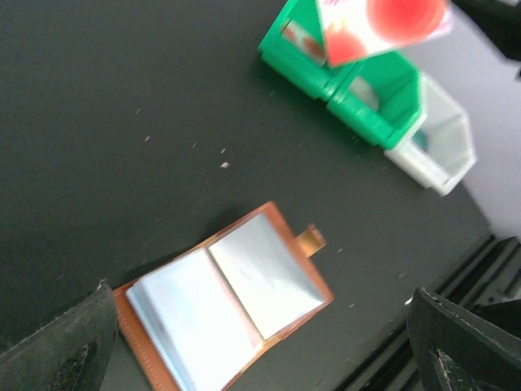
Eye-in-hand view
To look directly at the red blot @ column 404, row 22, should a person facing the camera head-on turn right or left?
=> left
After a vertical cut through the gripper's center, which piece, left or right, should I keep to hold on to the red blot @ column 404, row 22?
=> right
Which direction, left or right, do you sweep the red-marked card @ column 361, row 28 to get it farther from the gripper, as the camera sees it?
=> right
